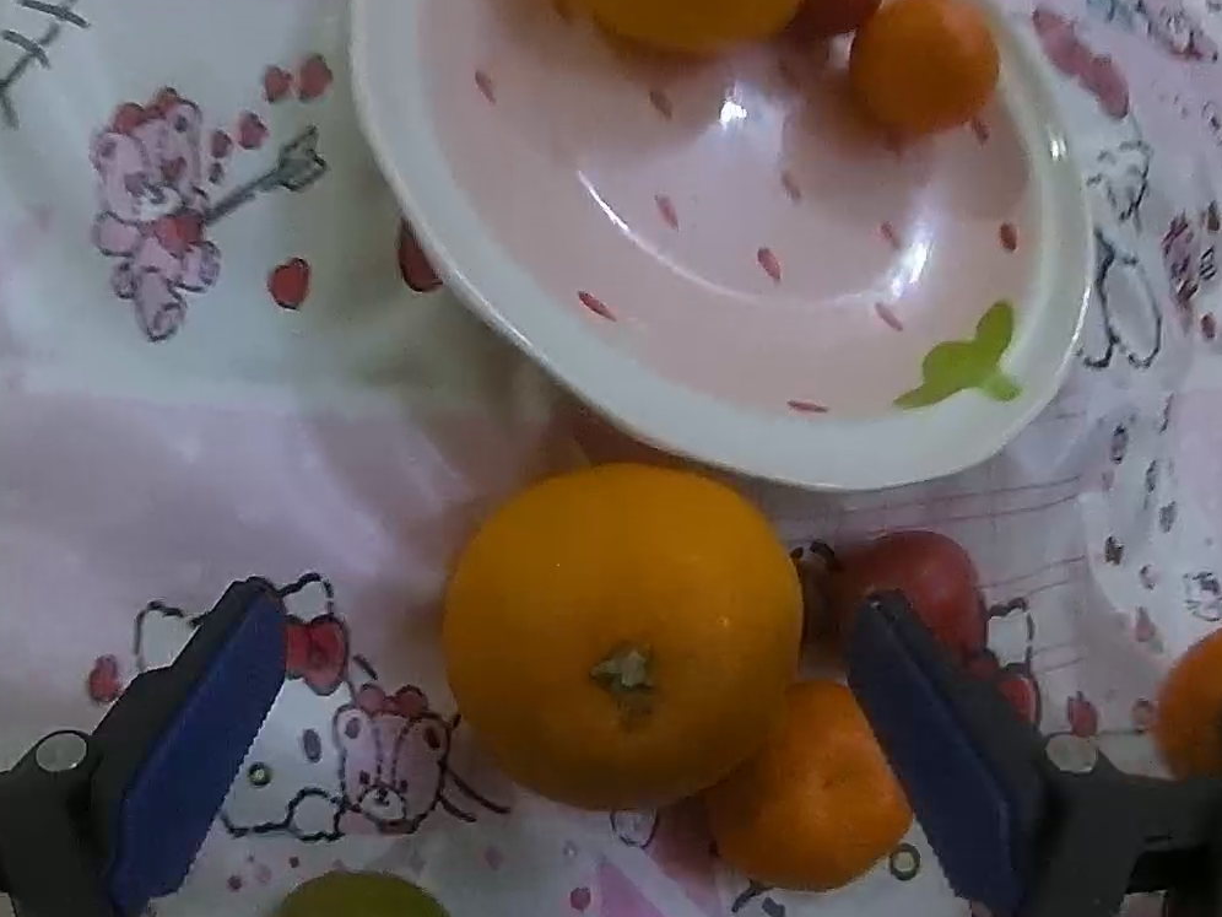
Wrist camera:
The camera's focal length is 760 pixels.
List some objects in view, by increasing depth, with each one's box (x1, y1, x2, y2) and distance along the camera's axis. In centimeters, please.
large orange fruit: [442, 464, 802, 809]; 10.3 cm
large orange fruit: [704, 680, 912, 891]; 11.9 cm
red round fruit: [832, 530, 986, 658]; 14.0 cm

